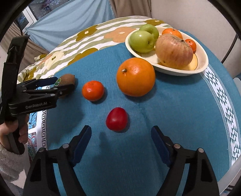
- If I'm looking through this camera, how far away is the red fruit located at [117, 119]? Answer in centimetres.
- About 12.6 centimetres
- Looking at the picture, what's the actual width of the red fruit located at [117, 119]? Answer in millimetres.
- About 31 millimetres
